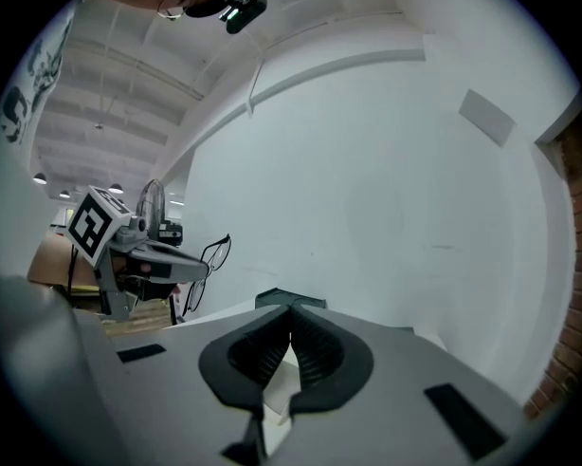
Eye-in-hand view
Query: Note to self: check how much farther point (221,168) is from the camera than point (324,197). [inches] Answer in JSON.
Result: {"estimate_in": 18.4}
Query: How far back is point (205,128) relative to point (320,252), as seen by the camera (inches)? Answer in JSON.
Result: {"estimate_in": 29.0}
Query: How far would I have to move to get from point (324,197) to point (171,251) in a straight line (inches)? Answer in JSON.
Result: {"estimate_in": 21.7}
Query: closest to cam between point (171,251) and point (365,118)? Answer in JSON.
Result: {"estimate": "point (171,251)"}
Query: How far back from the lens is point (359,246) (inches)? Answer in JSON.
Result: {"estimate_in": 19.8}
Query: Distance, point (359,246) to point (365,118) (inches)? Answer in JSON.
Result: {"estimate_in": 23.1}
